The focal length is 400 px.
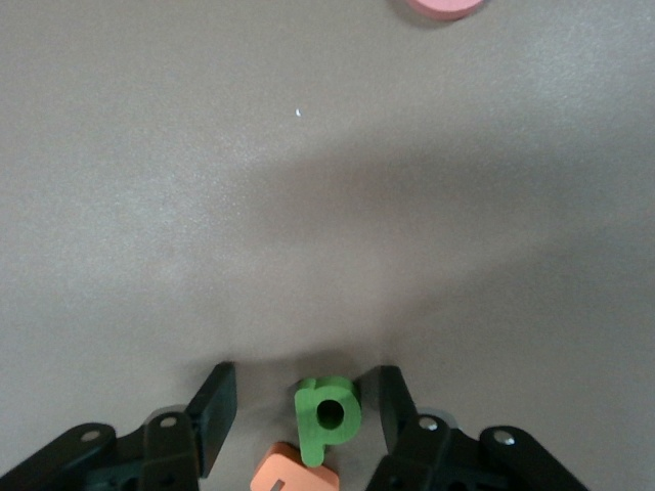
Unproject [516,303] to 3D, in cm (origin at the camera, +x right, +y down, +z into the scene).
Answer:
(6.9, 2.0, 14.6)

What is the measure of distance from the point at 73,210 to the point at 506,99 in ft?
0.527

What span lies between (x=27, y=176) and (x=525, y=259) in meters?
0.185

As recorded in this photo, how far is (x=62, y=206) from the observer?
145 millimetres

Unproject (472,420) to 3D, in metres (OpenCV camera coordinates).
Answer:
(0.055, 0.067, 0.153)

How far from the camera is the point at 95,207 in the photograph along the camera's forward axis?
5.71 inches

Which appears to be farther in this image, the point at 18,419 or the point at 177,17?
the point at 18,419

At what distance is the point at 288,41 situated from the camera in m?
0.136

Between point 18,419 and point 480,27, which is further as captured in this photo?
point 18,419

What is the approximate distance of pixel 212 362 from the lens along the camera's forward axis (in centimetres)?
15.3

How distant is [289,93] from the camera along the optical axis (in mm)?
138

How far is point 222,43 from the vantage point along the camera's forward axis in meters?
0.136

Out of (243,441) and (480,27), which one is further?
(243,441)

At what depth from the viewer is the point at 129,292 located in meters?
0.149

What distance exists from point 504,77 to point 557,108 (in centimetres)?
2.2

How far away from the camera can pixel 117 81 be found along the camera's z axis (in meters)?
0.139

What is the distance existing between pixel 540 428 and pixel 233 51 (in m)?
0.181

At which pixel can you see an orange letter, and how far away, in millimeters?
(294,477), 151 millimeters
